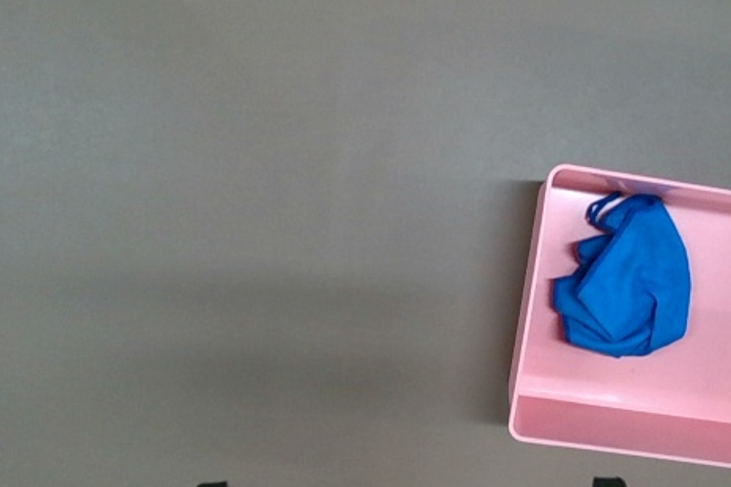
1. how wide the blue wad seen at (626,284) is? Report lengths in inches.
4.8 in
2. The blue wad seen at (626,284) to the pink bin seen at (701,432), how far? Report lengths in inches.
6.9 in
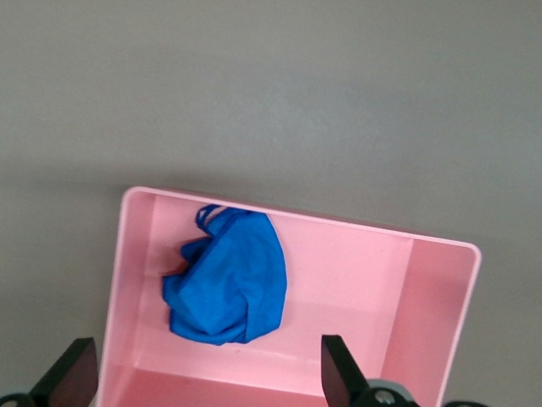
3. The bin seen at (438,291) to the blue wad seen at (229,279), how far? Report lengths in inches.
8.4 in
